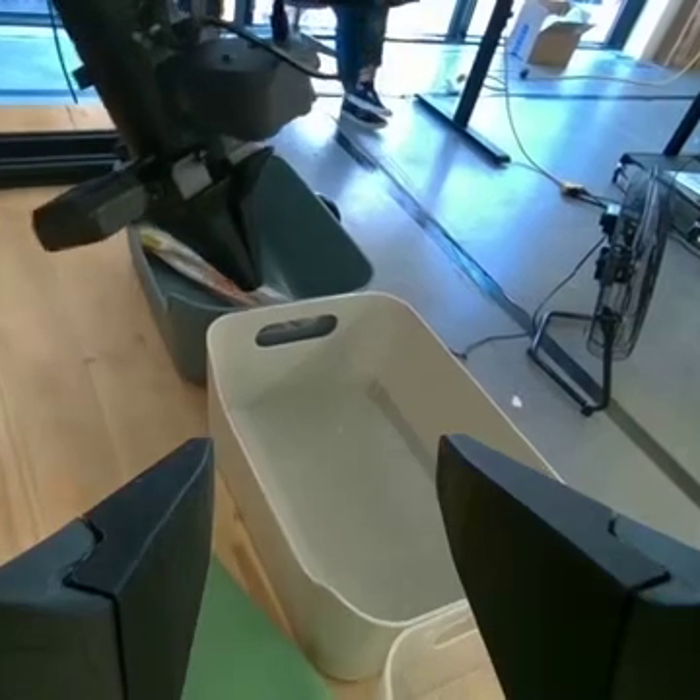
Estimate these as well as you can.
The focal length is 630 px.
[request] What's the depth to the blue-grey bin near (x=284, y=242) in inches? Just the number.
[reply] 20.9
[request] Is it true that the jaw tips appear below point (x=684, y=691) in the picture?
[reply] no
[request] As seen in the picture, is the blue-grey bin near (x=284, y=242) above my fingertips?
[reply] yes
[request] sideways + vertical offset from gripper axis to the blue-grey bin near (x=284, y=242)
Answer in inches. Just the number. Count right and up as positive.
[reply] -0.2, -1.8
